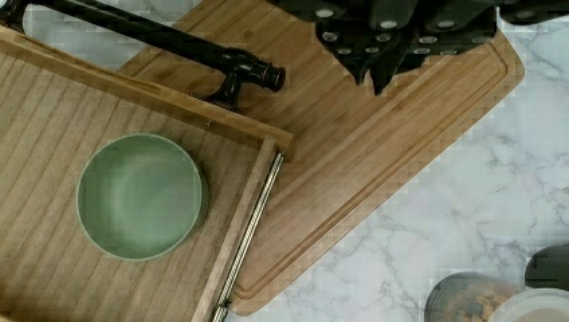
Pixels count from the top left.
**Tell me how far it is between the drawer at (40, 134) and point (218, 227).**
0.215 m

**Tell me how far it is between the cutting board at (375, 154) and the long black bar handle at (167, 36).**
0.236 m

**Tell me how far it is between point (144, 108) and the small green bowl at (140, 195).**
0.093 m

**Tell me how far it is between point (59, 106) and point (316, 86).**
0.276 m

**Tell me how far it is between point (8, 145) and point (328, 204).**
0.345 m

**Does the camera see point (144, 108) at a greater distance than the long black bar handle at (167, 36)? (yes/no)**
Yes

